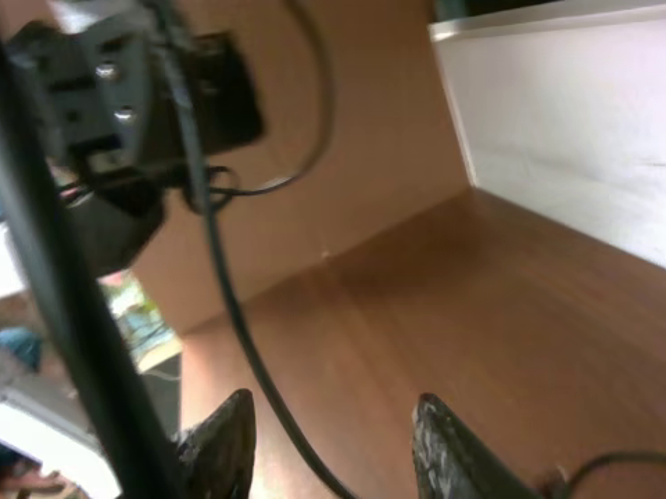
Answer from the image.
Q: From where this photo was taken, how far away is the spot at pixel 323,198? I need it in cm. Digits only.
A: 102.8
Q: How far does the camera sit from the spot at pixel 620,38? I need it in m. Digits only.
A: 0.579
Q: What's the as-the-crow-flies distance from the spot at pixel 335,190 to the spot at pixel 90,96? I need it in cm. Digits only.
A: 81.8
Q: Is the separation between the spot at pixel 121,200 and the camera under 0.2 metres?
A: No
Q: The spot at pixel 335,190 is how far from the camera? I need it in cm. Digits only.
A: 102.8
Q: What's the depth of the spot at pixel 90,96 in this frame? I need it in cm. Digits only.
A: 22.2
